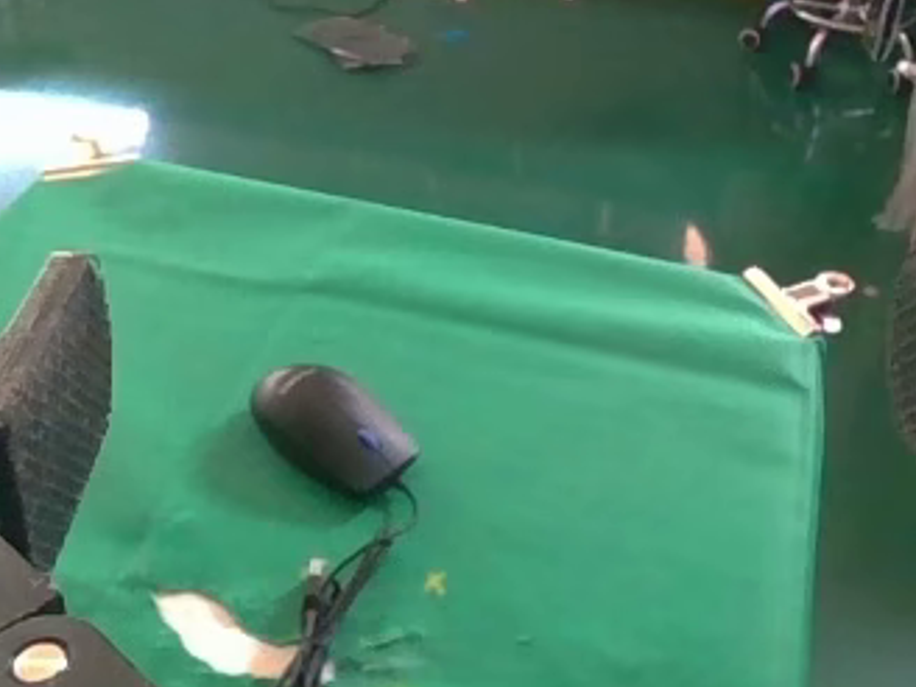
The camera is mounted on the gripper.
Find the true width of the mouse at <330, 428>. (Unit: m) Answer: 0.060 m
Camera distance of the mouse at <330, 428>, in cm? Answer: 69.1 cm
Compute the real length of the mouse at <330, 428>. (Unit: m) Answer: 0.096 m
